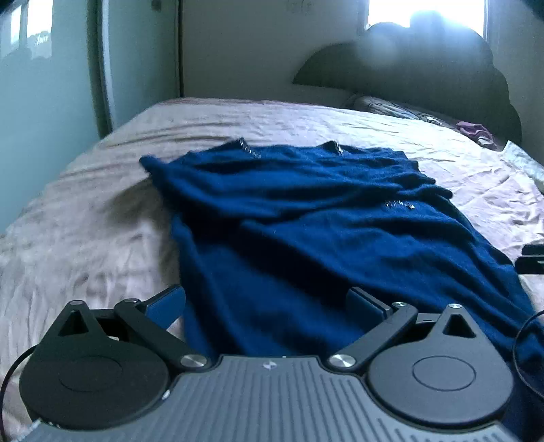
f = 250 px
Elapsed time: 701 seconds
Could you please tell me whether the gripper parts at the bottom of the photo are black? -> Yes, the gripper parts at the bottom are black.
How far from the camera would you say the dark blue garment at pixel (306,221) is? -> Around 26.4 cm
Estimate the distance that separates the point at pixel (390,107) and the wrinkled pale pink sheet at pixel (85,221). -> Around 129.0 cm
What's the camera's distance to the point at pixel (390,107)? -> Around 104.0 cm
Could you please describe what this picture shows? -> A dark blue garment is spread out on a pale, wrinkled sheet, with black gripper parts in the foreground and a dark rounded shape near a bright window behind.
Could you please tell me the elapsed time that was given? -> 701 seconds
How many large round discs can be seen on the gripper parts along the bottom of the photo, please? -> There are two large round discs.
